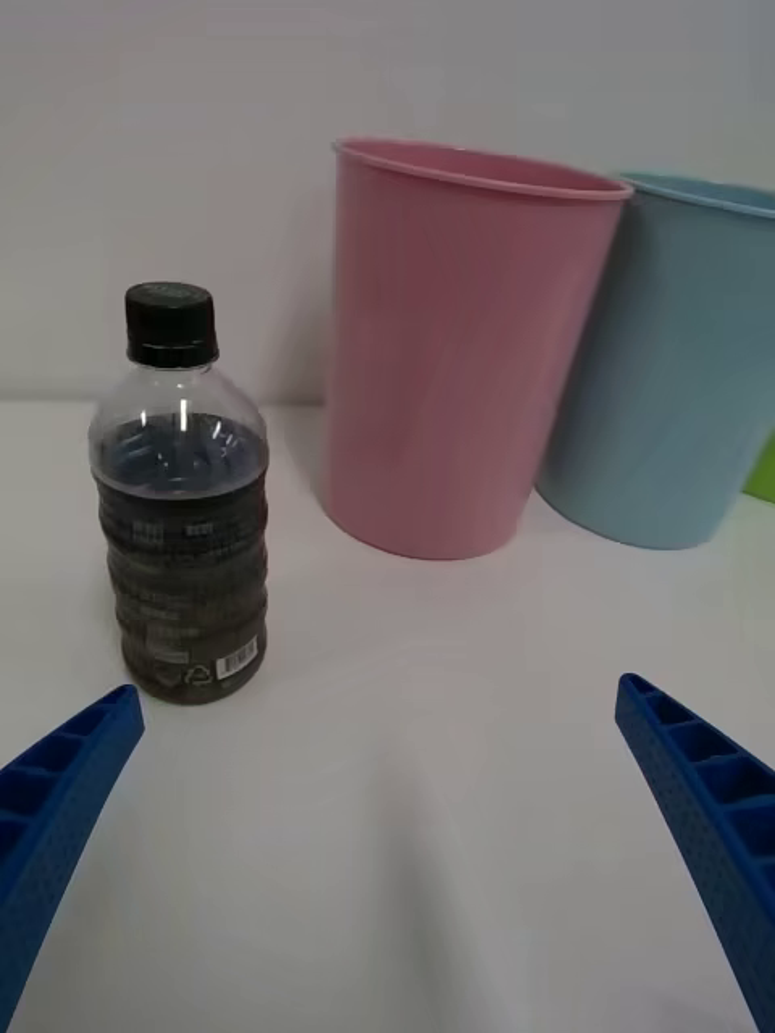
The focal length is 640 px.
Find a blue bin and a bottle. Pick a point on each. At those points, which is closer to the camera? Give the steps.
Blue bin: pixel (683, 363), depth ≈ 39.0 cm
Bottle: pixel (181, 506), depth ≈ 23.4 cm
Comparison: 23.4 < 39.0
Answer: bottle
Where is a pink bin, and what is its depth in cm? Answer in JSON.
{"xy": [454, 346], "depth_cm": 33.8}
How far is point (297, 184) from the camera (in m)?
0.474
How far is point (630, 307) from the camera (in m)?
0.399
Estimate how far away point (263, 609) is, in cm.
29.9
